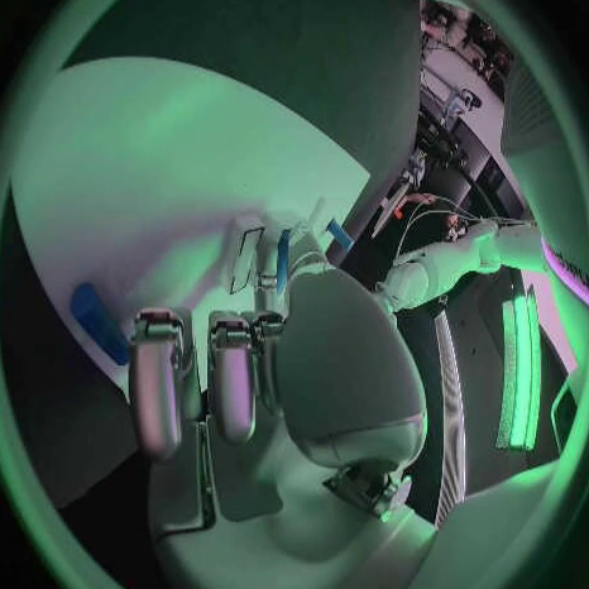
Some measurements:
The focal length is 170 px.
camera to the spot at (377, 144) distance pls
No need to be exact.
About 0.21 m.
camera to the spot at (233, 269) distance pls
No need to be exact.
About 0.12 m.
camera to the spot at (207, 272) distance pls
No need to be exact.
About 0.12 m.
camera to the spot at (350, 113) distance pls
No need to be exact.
About 0.12 m.
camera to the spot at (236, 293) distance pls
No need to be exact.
About 0.18 m.
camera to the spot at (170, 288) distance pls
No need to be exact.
About 0.10 m.
